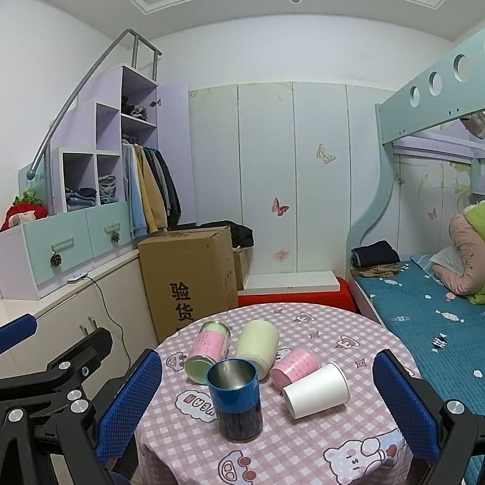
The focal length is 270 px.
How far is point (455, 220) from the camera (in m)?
1.384
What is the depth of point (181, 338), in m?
0.618
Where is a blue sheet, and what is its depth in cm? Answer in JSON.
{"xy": [445, 317], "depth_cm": 108.7}
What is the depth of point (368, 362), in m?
0.475
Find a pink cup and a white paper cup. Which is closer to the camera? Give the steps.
Pink cup: at (300, 361), depth ≈ 42.2 cm
White paper cup: at (321, 390), depth ≈ 35.4 cm
Comparison: 35.4 < 42.2
Answer: white paper cup
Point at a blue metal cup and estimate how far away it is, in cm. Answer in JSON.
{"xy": [231, 378], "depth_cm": 32.4}
